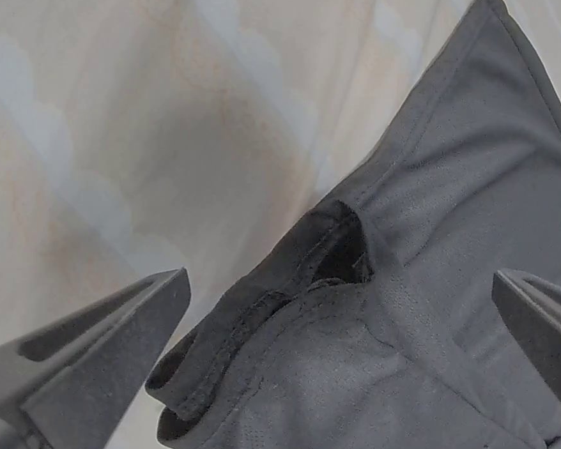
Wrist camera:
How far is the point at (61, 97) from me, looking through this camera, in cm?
It's 9.4 cm away.
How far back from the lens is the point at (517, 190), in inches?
The point at (517, 190) sits about 7.7 in away.
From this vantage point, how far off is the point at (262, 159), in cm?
Maybe 12.7 cm.
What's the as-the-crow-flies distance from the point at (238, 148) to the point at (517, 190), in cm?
That's roughly 19.2 cm.
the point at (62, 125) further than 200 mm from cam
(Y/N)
N
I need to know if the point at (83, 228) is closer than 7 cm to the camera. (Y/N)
N
